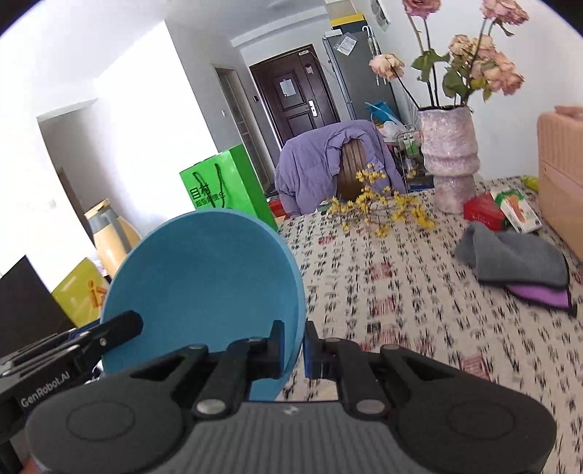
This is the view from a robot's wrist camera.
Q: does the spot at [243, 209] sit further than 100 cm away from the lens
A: No.
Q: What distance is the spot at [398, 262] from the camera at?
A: 46.8 cm.
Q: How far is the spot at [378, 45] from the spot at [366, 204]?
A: 268.2 cm.
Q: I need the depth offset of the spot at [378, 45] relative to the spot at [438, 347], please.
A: 173.8 cm.
